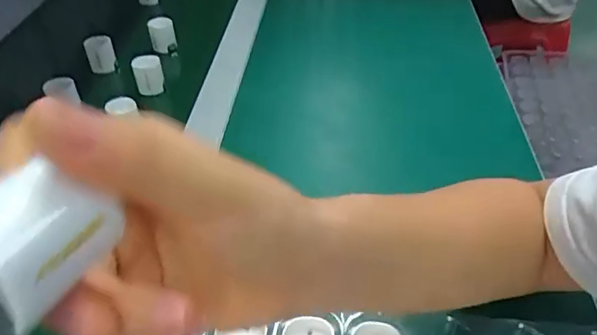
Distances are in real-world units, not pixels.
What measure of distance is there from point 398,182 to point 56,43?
0.72 meters

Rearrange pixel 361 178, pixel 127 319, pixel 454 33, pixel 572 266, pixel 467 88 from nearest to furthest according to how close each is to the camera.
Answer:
pixel 127 319 < pixel 572 266 < pixel 454 33 < pixel 467 88 < pixel 361 178

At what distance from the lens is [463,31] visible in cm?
74.5

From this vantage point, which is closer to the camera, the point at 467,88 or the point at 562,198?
the point at 562,198

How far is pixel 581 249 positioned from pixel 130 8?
34.33 inches

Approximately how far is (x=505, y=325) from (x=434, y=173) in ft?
2.21

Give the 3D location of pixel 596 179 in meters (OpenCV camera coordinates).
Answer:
(0.160, 0.007, 0.280)

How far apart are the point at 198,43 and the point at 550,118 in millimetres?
635

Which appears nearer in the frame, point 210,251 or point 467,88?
point 210,251

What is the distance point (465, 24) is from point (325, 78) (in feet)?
0.73

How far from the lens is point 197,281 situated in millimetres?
171

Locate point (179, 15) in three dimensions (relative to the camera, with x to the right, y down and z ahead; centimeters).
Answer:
(-18.9, -24.2, 84.1)

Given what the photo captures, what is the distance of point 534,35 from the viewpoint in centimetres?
142.4

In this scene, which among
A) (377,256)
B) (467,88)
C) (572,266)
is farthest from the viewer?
(467,88)

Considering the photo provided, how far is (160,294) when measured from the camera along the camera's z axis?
153 millimetres

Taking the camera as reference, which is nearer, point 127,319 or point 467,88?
point 127,319

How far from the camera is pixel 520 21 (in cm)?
135.6

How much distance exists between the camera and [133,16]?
37.96 inches

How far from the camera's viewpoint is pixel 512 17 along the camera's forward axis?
1328 mm

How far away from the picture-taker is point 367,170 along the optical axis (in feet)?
3.15

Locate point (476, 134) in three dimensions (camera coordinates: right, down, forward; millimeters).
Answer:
(304, -57, 896)

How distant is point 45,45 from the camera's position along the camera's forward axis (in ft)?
3.42

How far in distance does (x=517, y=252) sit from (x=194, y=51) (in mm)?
707
